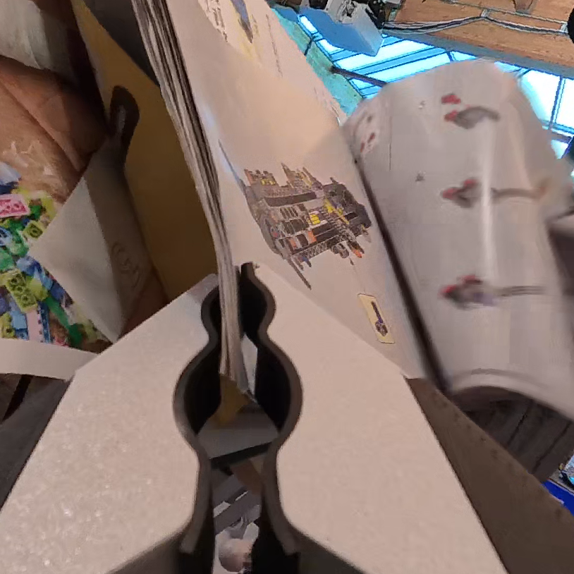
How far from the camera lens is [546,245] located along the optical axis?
0.327 metres

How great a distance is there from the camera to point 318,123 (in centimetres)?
34.7

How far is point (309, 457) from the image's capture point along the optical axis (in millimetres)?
79

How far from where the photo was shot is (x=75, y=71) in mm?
186

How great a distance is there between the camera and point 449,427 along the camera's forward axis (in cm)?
8.6

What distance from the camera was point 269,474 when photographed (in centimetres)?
7.6
